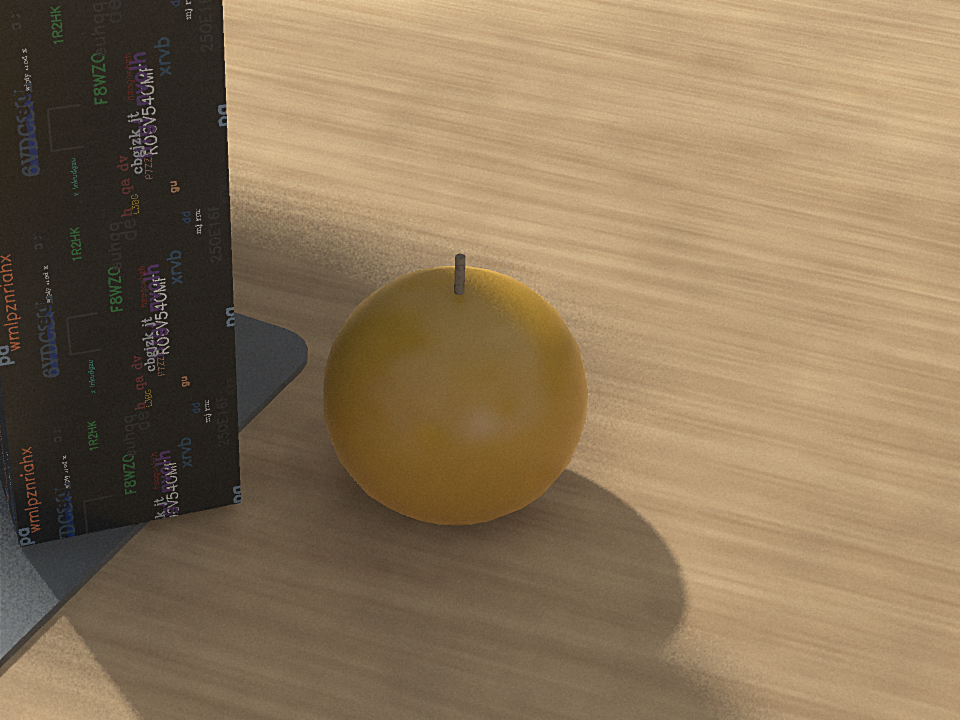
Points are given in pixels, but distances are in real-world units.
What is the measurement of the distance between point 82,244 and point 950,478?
235 mm

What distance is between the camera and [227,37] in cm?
73.7

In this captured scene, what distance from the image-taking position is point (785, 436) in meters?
0.550

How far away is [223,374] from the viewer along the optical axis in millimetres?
489

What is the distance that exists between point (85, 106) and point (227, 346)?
0.074m

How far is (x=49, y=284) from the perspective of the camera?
45.8cm

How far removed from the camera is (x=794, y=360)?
1.904ft

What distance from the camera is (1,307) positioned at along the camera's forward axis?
45.7 cm

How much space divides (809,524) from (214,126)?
184 mm

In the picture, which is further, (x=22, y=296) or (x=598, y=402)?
(x=598, y=402)

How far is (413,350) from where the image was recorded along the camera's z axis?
47.9cm

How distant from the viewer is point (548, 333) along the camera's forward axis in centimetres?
49.1

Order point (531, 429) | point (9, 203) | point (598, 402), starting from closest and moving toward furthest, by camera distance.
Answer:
1. point (9, 203)
2. point (531, 429)
3. point (598, 402)

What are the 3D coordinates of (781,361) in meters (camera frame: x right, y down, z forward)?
(0.086, 0.000, 0.580)

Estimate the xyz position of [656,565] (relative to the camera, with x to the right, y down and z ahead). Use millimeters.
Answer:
(44, 51, 504)

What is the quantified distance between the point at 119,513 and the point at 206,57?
12.3cm

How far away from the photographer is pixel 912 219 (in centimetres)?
64.8

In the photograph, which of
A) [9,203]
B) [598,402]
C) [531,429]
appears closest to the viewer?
[9,203]

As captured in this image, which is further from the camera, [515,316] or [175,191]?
[515,316]

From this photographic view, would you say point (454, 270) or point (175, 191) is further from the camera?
point (454, 270)

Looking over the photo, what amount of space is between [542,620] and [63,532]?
119 millimetres

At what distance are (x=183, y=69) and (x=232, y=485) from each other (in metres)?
0.116

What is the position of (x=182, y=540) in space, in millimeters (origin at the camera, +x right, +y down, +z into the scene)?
(-74, 45, 505)
